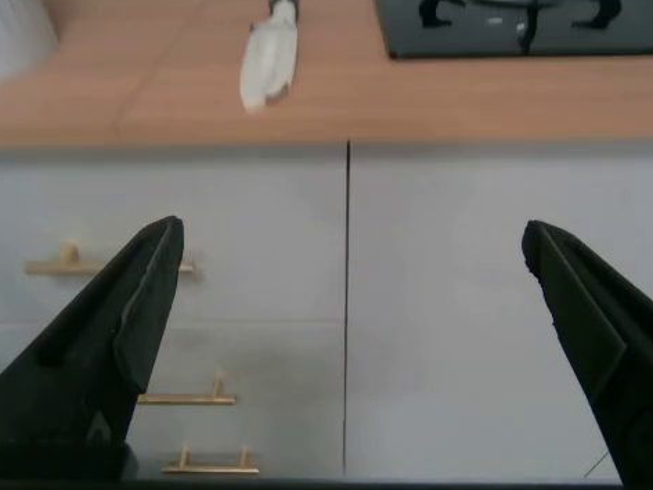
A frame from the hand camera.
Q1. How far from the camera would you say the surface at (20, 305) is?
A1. 46.1 centimeters

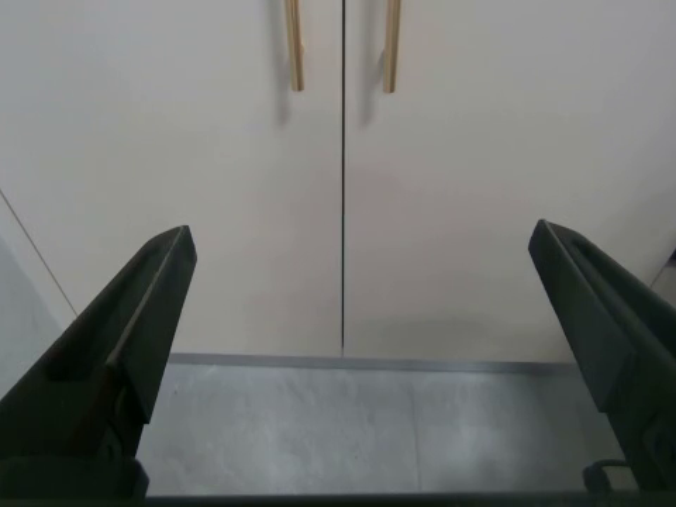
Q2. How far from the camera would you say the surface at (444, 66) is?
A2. 40.9 centimeters

